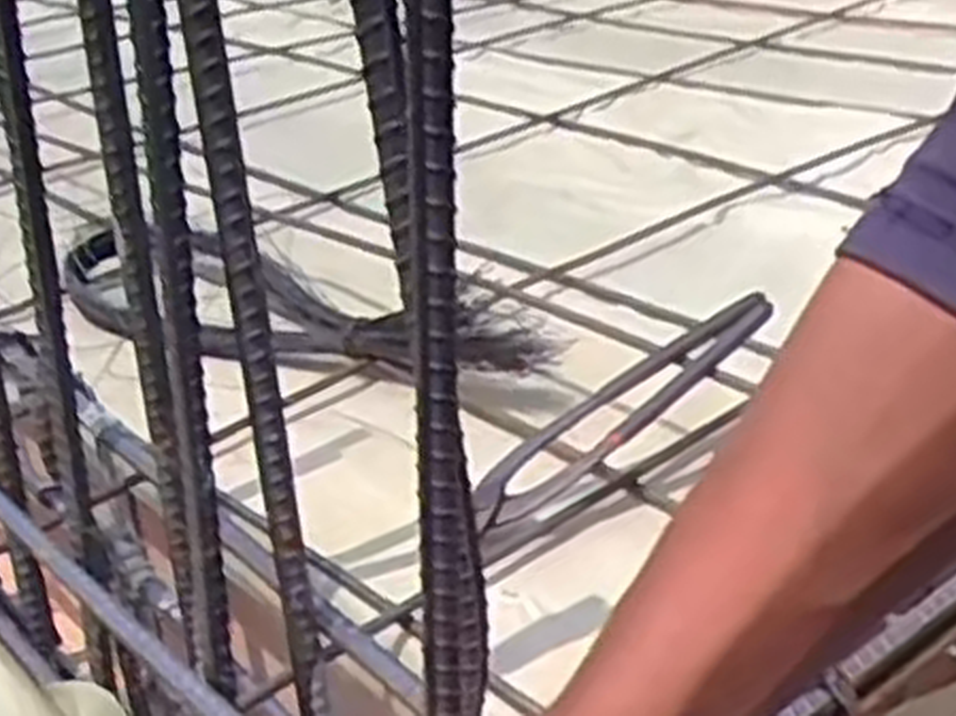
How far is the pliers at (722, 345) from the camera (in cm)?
66.1
